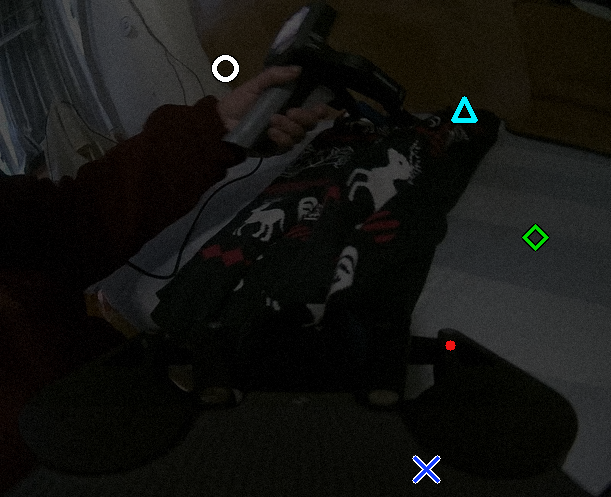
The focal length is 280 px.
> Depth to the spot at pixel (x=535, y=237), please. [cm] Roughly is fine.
19 cm
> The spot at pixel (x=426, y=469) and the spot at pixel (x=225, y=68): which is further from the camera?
the spot at pixel (x=225, y=68)
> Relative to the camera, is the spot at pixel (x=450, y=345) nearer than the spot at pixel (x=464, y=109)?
yes
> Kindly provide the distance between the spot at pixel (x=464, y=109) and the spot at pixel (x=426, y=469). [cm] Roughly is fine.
52 cm
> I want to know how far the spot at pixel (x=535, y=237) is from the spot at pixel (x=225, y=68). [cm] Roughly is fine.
78 cm
